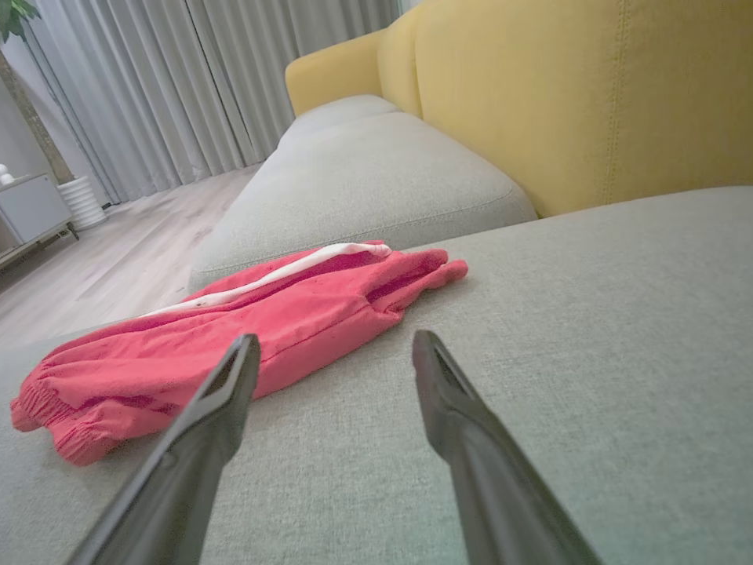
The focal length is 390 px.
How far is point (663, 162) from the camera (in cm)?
43.5
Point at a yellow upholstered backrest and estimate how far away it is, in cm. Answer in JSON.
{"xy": [621, 99], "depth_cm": 41.8}
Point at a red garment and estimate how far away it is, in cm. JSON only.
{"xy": [105, 393], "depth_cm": 21.2}
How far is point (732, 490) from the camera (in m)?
0.132
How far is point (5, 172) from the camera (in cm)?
251.7
